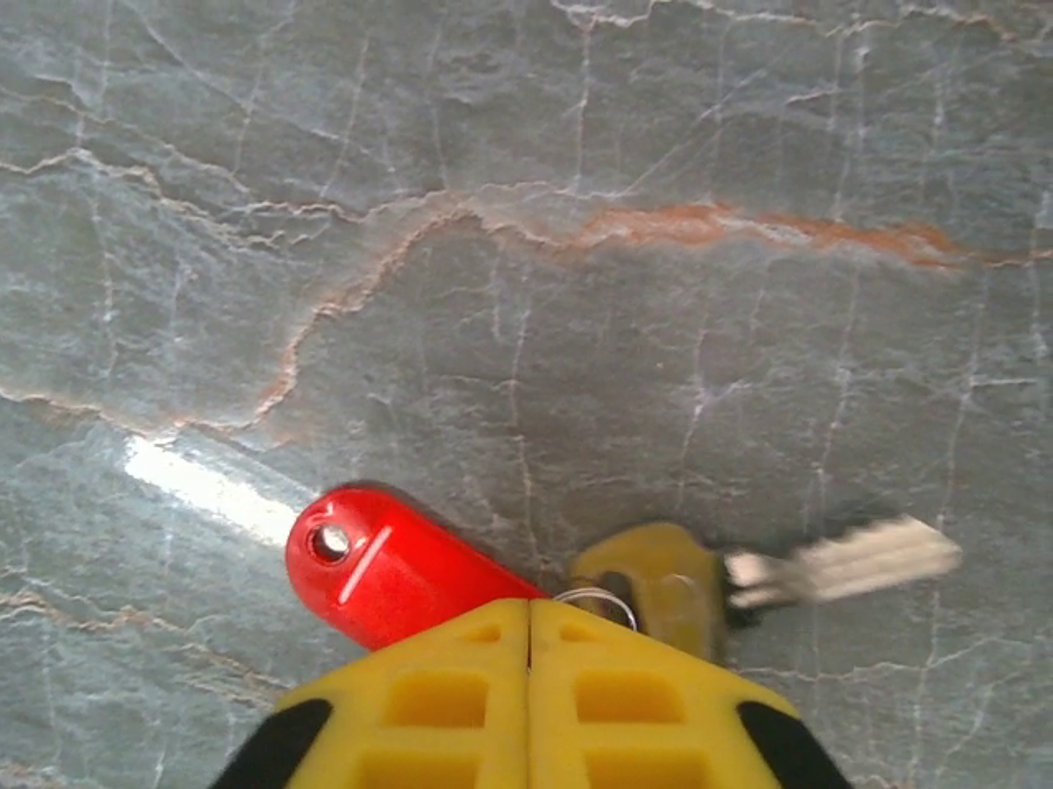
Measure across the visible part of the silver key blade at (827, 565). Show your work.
Physical size: about 3.2 cm
Opposite edges: (736, 586), (950, 539)
Size in pixels = sqrt((950 - 736)^2 + (586 - 539)^2) = 219 px
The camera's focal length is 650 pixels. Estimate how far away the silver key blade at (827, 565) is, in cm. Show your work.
Distance from the camera = focal length * physical size / size in pixels = 650 * 3.2 / 219 = 9.5 cm
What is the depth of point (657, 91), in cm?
9.0
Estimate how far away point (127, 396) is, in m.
0.095
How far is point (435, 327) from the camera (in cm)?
9.3
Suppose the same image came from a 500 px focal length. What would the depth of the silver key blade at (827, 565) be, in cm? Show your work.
Distance from the camera = focal length * physical size / size in pixels = 500 * 3.2 / 219 = 7.3 cm
